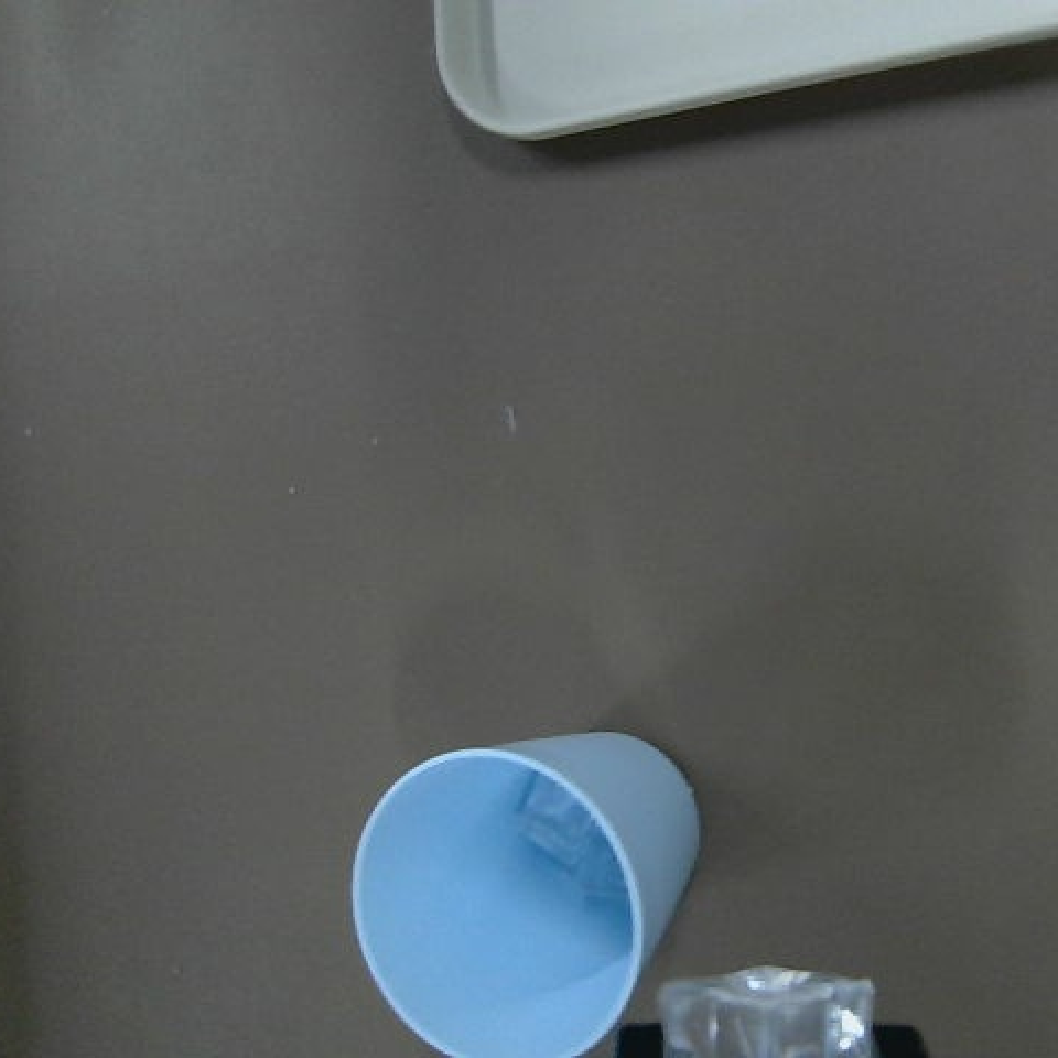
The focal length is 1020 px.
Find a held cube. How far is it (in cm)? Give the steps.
Position in the image: (765, 1017)
Endpoints: (660, 1011), (873, 1011)
Apparent size = 873 - 660 = 213 px
Actual size ≈ 2.9 cm
Depth = focal length × actual size / apparent size = 1020 × 2.9 / 213 = 13.9 cm
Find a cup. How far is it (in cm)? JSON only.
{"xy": [521, 893], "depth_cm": 30.1}
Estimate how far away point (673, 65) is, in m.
0.318
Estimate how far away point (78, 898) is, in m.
0.385
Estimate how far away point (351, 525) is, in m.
0.352
